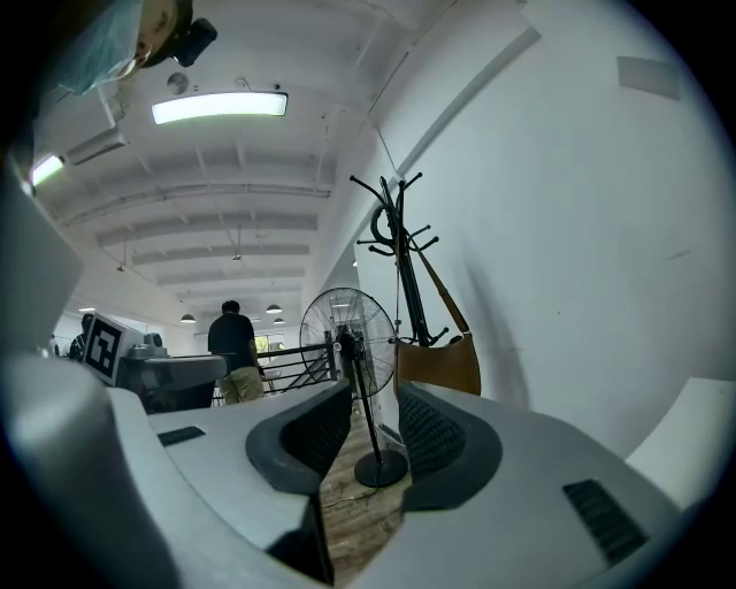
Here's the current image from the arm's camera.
(1) Pixel (315, 265) — depth? Answer in a sentence.
Solution: The z-distance from the camera to pixel (315, 265) is 3.85m.
(2) Pixel (261, 331) — depth? Answer in a sentence.
Solution: The z-distance from the camera to pixel (261, 331) is 4.82m.
(3) Pixel (267, 235) — depth? Answer in a sentence.
Solution: The z-distance from the camera to pixel (267, 235) is 3.44m.
(4) Pixel (263, 199) — depth? Answer in a sentence.
Solution: The z-distance from the camera to pixel (263, 199) is 2.64m.
(5) Pixel (470, 285) — depth? Answer in a sentence.
Solution: The z-distance from the camera to pixel (470, 285) is 0.76m.
(6) Pixel (214, 290) — depth? Answer in a sentence.
Solution: The z-distance from the camera to pixel (214, 290) is 4.22m.
(7) Checking: how far is pixel (420, 307) from my camera right now? Answer in a sentence.
Solution: From the lens, pixel (420, 307) is about 0.58m away.
